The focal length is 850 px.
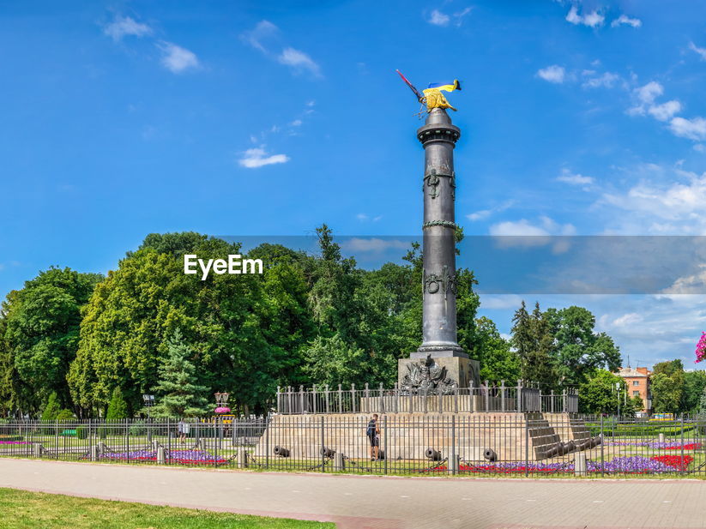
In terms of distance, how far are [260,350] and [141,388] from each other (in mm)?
7575

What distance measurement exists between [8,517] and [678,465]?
16.4 m

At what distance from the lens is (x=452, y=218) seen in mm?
35535

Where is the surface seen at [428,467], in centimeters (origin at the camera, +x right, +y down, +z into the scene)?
(210, 567, 2383)

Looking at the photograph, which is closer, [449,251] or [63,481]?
[63,481]

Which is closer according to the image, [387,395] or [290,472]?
[290,472]

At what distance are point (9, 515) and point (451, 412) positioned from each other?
737 inches

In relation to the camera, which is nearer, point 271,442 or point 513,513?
point 513,513

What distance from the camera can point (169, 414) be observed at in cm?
4835

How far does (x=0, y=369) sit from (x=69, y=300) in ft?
28.5

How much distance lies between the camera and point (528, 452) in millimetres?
26285

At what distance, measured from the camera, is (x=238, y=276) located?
175ft

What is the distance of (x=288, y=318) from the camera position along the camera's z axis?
57838 millimetres

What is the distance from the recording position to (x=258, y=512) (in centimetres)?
1502

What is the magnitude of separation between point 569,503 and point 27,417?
24377mm

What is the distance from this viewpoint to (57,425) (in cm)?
3153

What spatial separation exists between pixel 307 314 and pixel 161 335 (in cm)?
1077

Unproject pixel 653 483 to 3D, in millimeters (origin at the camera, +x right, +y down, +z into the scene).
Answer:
(6952, 5091, 19951)

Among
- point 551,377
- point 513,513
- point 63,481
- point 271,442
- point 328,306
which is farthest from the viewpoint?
point 551,377

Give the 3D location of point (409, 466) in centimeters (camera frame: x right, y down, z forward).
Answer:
(161, 578, 2438)

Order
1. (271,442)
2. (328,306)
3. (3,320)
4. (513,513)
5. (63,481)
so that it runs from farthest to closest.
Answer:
(3,320) > (328,306) > (271,442) > (63,481) > (513,513)

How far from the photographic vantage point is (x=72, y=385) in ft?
177

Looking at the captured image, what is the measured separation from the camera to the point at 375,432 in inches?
1060
